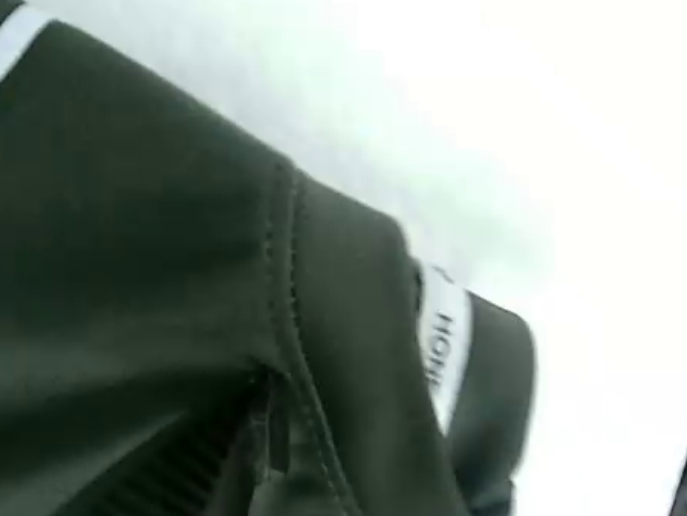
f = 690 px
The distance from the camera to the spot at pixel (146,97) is 12 centimeters.
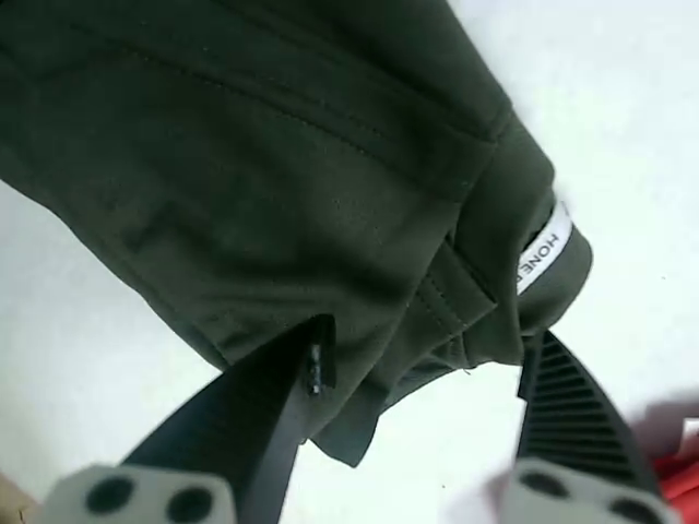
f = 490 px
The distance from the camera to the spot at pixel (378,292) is 14 centimeters.
